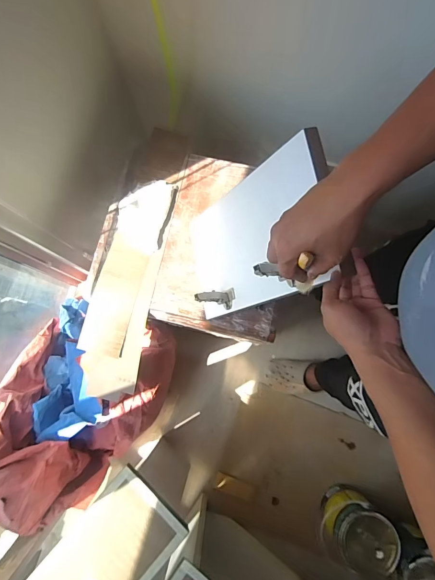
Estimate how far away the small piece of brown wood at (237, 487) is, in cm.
119.0
